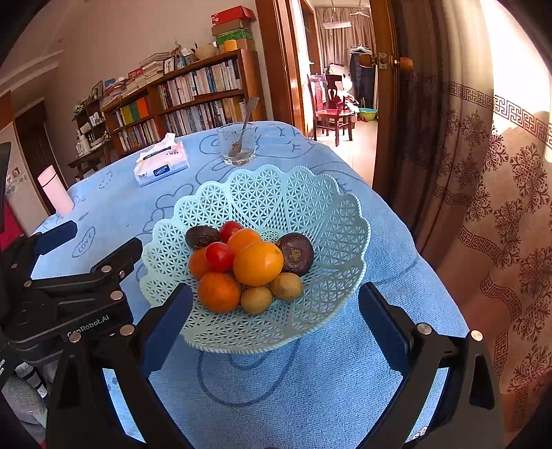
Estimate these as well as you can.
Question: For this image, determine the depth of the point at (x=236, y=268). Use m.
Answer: Along the camera's viewing axis, the point at (x=236, y=268) is 0.172 m out.

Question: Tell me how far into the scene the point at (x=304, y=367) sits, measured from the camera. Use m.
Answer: From the viewpoint of this photo, the point at (x=304, y=367) is 0.133 m away.

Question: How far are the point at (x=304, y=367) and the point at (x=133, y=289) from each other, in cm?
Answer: The estimated distance from the point at (x=133, y=289) to the point at (x=304, y=367) is 21.1 cm.

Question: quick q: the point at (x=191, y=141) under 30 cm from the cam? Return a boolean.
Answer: false

